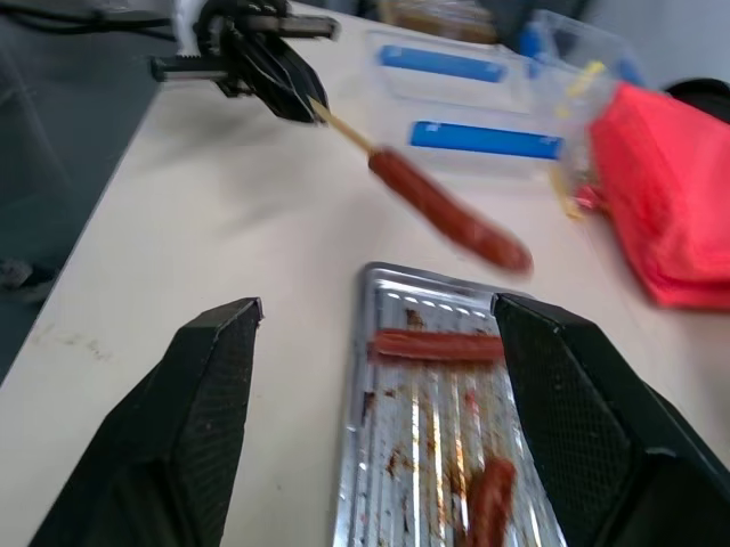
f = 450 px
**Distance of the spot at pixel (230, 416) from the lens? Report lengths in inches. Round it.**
3

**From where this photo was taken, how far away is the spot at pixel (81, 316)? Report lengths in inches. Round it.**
10

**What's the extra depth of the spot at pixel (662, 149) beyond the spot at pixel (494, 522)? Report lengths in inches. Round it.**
7

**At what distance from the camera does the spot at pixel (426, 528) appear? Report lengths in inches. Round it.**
8

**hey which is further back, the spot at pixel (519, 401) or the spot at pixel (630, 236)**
spot at pixel (630, 236)

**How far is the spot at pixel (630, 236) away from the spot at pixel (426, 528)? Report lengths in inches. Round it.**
12

